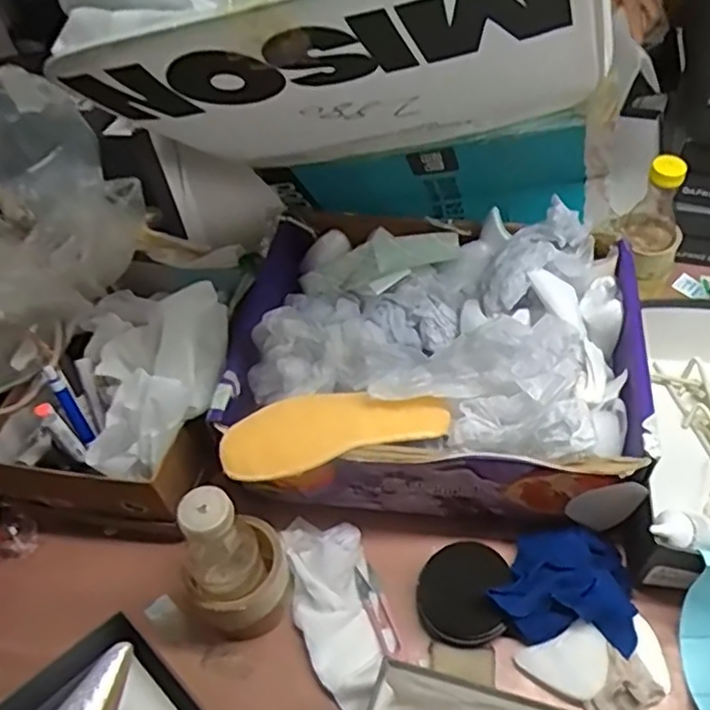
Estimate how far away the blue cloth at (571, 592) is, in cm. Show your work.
Endpoints: (487, 592), (629, 592)
Physical size: about 13.4 cm
Size in pixels = 629 - 487 = 142 px
Focal length: about 700 px
Depth = focal length * physical size / size in pixels = 700 * 13.4 / 142 = 66.1 cm
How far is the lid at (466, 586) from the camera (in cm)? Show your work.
Endpoints: (463, 540), (463, 647)
Physical size: about 10.1 cm
Size in pixels = 647 - 540 = 107 px
Depth = focal length * physical size / size in pixels = 700 * 10.1 / 107 = 66.1 cm
